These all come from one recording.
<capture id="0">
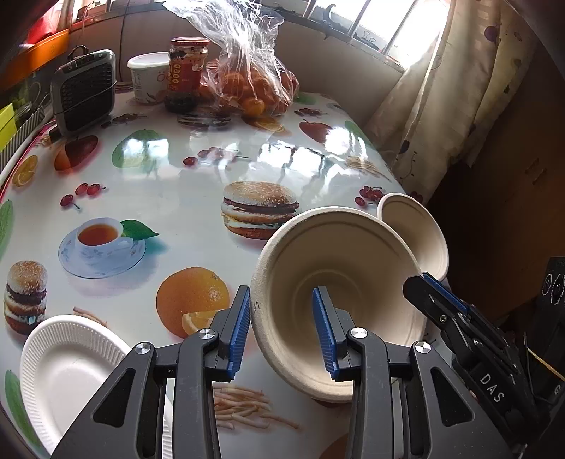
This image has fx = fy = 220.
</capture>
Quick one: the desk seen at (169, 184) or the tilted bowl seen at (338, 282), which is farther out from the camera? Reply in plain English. I think the desk.
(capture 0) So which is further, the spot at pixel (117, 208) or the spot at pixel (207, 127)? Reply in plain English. The spot at pixel (207, 127) is further.
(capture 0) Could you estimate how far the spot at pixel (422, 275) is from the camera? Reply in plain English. I'd estimate 0.142m.
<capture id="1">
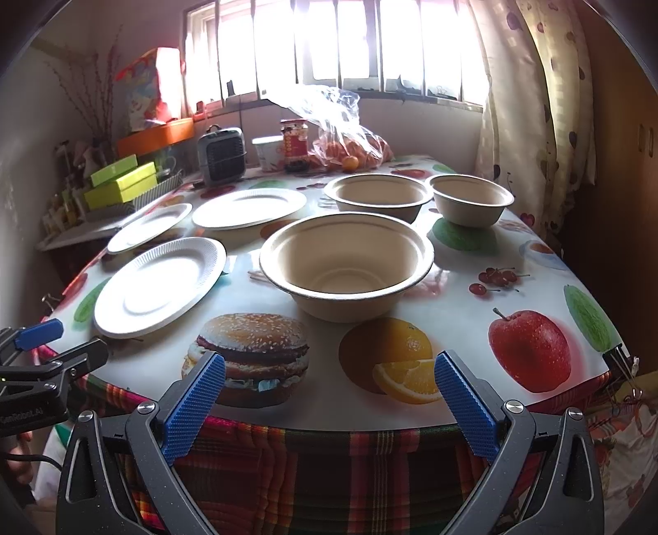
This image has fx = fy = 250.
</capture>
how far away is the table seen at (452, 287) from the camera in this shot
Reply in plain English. Somewhere near 0.212m.
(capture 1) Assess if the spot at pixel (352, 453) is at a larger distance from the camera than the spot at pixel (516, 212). nope
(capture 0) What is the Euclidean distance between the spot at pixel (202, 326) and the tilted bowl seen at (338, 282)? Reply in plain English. ~0.119m
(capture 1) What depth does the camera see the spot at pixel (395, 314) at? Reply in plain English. Depth: 0.191m.
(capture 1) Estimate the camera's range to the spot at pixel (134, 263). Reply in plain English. 0.269m, roughly.
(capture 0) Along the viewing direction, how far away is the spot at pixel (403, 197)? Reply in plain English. That's 0.264m.
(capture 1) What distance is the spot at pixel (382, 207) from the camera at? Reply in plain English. 0.239m or so.
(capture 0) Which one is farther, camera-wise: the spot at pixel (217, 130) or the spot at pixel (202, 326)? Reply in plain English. The spot at pixel (217, 130) is deeper.
